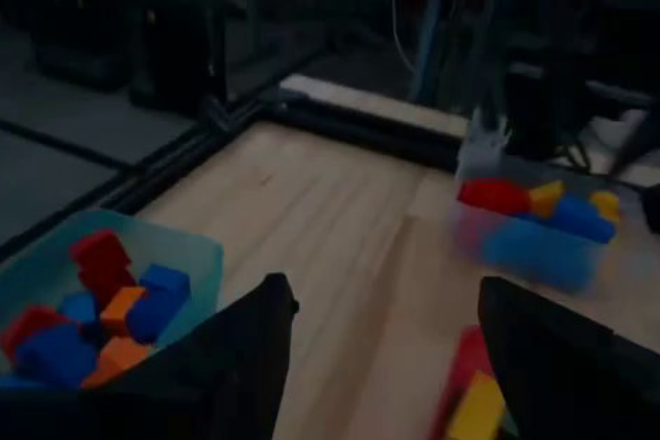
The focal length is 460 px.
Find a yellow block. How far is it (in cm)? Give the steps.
Location: (471, 433)
Opposite edges: (455, 412), (498, 429)
Span in pixels = sqrt((498 - 455)^2 + (429 - 412)^2) = 46 px
Real span: about 2.8 cm
Distance = focal length * real span / span in pixels = 460 * 2.8 / 46 = 28.0 cm
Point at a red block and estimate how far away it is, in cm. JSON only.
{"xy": [40, 318], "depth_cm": 28.4}
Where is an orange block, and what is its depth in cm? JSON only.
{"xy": [130, 294], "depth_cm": 33.1}
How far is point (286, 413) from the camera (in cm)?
31.0
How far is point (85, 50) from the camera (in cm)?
255.6
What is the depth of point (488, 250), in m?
0.445
